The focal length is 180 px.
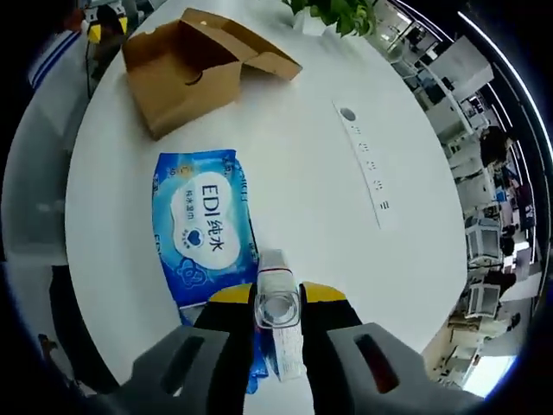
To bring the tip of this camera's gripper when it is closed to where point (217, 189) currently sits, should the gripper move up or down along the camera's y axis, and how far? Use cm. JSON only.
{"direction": "up", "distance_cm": 7.2}

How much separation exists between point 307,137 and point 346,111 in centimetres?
14.8

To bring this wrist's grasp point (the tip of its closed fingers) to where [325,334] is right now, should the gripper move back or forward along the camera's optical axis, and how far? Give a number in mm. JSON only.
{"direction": "back", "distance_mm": 73}

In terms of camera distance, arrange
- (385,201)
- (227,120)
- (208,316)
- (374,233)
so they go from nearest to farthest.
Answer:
(208,316), (227,120), (374,233), (385,201)

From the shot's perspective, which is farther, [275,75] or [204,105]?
[275,75]

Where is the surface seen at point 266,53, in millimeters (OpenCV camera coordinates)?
(-15, -212, 190)

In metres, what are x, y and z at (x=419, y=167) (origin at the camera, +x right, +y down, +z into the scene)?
(0.404, -0.106, 0.394)

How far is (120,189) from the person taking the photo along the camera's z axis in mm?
195

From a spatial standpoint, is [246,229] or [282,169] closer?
[246,229]

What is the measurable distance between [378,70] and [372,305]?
0.814 m

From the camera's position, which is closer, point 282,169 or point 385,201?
point 282,169

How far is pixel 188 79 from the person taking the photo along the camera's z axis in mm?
265

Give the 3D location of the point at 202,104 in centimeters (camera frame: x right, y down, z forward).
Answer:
(-11.4, -15.3, 23.2)

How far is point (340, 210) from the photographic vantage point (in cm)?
28.1

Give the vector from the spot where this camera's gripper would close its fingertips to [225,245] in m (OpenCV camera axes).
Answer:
(-0.066, -0.011, 0.059)

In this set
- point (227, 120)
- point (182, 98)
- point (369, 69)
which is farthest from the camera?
point (369, 69)

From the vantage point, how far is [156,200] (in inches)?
6.94

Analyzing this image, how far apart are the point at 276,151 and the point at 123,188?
24.4 cm

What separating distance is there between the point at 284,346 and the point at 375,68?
89.7cm

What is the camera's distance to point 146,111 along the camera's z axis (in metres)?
0.165

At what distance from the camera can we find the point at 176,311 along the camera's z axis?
0.602 ft

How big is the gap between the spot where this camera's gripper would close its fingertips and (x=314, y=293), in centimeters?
4.0

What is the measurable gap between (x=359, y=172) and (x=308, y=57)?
0.367 m

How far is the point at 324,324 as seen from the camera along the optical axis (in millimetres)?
61

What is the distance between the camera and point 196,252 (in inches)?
6.82

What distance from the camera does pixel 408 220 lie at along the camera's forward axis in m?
0.327

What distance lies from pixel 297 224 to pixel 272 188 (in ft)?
0.206
